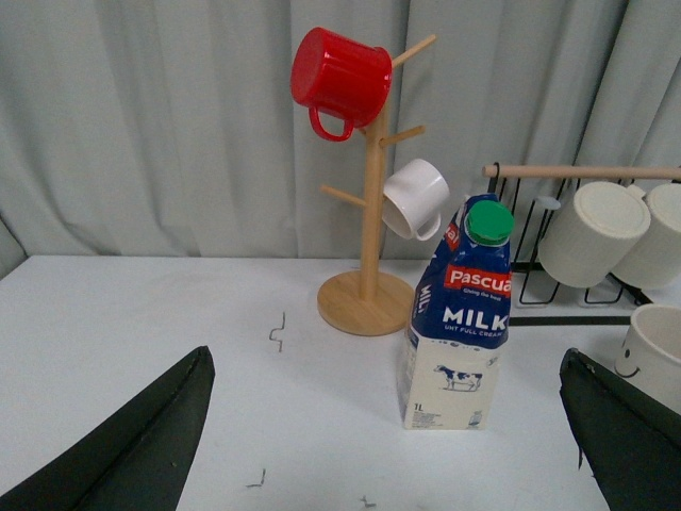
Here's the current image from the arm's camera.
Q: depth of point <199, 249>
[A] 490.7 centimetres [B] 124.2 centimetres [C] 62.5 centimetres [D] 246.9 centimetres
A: C
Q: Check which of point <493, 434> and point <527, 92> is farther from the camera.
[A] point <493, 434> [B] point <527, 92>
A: B
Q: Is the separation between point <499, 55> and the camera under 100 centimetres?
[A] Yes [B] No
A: A
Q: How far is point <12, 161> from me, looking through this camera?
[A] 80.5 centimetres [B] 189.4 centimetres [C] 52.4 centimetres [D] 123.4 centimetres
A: C
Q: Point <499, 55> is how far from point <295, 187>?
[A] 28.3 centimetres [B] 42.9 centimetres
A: A
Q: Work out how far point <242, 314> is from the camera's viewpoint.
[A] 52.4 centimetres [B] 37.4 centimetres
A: A
